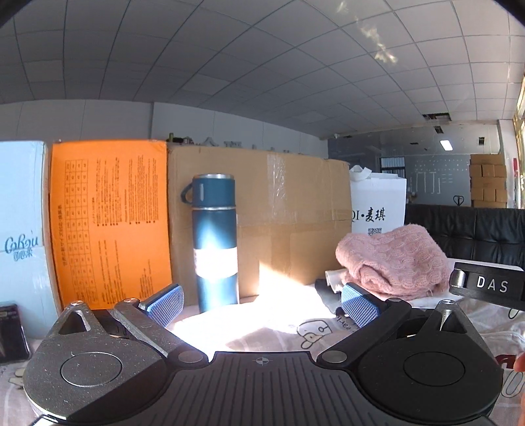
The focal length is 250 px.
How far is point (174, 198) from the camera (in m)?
0.375
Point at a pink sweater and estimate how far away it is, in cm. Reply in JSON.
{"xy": [402, 262], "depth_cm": 33.6}
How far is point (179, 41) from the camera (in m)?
1.944
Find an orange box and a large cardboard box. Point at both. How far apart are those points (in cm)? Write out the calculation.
Orange box: pixel (108, 188), depth ≈ 31.4 cm
Large cardboard box: pixel (294, 206), depth ≈ 48.8 cm
Gap across the image ≈ 29.7 cm
Depth gap = 48.8 − 31.4 = 17.4 cm
Straight-line distance = √(gap across the image² + depth gap²) = √(29.7² + 17.4²) = 34.4 cm
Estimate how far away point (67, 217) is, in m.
0.280
